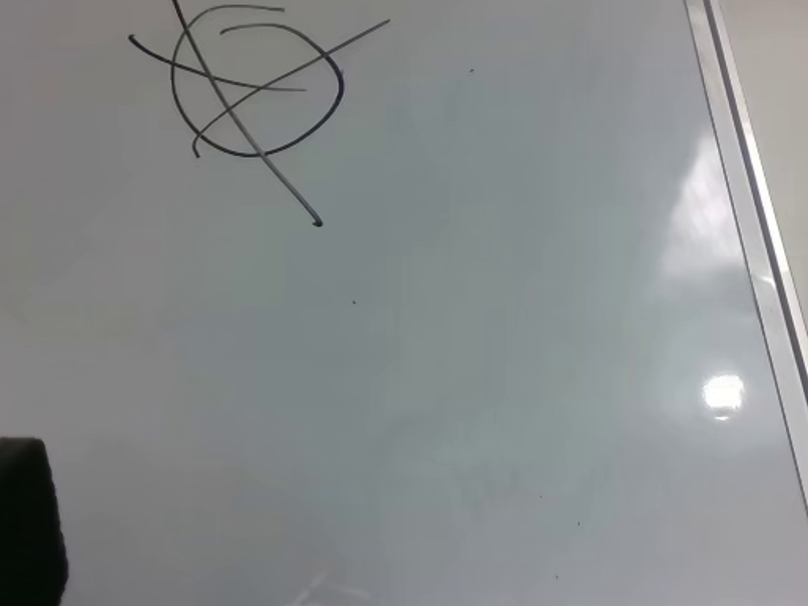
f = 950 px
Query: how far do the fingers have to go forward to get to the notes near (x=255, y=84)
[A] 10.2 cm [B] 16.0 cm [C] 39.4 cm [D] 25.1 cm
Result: C
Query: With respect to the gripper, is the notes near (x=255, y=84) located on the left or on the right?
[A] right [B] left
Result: B
